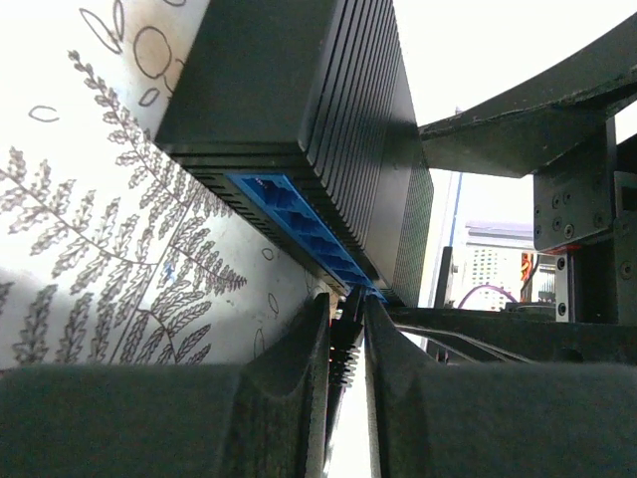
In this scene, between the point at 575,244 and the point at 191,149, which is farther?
the point at 575,244

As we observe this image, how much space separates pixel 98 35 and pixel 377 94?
6.6 centimetres

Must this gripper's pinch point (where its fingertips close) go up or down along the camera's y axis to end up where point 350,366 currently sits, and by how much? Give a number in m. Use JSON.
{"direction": "down", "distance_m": 0.021}

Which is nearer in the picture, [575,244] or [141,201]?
[141,201]

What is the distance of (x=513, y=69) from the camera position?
0.517 m

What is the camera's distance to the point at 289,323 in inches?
5.27

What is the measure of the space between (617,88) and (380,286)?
0.334 ft

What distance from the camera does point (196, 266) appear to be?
0.091 m

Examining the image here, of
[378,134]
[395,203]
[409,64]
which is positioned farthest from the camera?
[409,64]

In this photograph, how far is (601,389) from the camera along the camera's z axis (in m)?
0.031

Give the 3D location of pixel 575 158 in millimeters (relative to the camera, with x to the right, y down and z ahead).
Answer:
(107, -33, 168)

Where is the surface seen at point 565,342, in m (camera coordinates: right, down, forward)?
(0.074, 0.031, 0.121)

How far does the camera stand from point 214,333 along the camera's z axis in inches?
3.89

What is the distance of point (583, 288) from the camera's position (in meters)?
0.171

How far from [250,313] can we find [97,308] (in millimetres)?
46

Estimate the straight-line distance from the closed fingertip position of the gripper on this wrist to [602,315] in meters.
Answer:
0.110

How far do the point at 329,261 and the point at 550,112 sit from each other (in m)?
0.101

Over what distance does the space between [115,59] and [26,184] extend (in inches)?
0.96

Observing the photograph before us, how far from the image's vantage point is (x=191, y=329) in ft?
0.300

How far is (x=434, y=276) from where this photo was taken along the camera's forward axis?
44.5 cm

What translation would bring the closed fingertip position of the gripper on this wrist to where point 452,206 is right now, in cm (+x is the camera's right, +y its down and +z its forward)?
(16.5, -6.3, 39.8)

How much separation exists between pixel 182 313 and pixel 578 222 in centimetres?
15.3

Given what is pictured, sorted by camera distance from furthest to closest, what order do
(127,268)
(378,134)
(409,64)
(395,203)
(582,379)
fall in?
1. (409,64)
2. (395,203)
3. (378,134)
4. (127,268)
5. (582,379)

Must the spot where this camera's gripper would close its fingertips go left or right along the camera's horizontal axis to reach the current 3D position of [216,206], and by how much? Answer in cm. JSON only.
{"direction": "left", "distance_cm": 3.3}

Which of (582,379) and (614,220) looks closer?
(582,379)

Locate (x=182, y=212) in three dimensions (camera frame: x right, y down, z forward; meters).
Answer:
(-0.026, -0.005, 0.086)

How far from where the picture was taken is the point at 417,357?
0.087 meters
